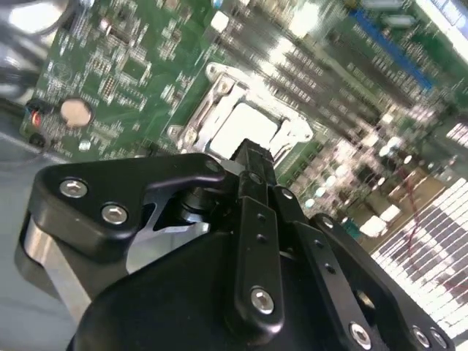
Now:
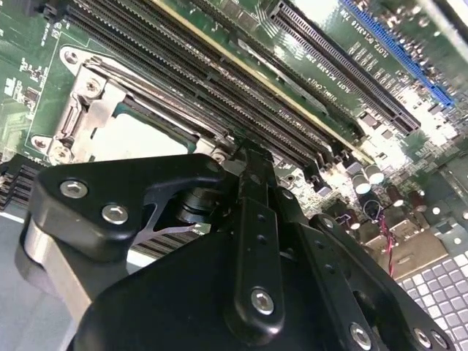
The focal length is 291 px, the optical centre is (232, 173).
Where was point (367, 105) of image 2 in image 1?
[383, 93]
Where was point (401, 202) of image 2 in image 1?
[410, 157]
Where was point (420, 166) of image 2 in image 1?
[416, 134]
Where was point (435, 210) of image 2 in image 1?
[430, 165]
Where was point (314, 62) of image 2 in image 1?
[353, 68]
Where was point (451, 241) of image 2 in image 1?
[445, 179]
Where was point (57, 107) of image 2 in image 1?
[191, 105]
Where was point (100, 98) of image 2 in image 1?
[229, 94]
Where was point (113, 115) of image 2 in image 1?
[234, 106]
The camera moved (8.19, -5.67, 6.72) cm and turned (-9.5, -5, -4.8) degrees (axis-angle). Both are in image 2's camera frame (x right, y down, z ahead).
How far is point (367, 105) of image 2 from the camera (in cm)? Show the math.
Match in image 1: (383, 93)
Lens distortion: small
Without the rotation = (383, 93) rotated by (9.5, 5, 4.8) degrees = (437, 48)
Shift in x = 437 - 367 = 70 px
Pixels from centre = 437 - 232 = 205 px
Depth = (focal length * move right - pixels from centre * move ahead) / shift = (291 * 8.19 - 205 * 6.72) / 70 = (2383.29 - 1377.6) / 70 = 1005.69 / 70 = 14.4 cm
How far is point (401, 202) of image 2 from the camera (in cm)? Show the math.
Match in image 1: (410, 157)
Lens distortion: small
Without the rotation = (410, 157) rotated by (9.5, 5, 4.8) degrees = (454, 123)
Shift in y = 123 - 202 = -79 px
Pixels from centre = 123 - 173 = -50 px
Depth = (focal length * move down - pixels from centre * move ahead) / shift = (291 * (-5.67) - (-50) * 6.72) / (-79) = (-1649.97 - (-336)) / (-79) = -1313.97 / (-79) = 16.6 cm
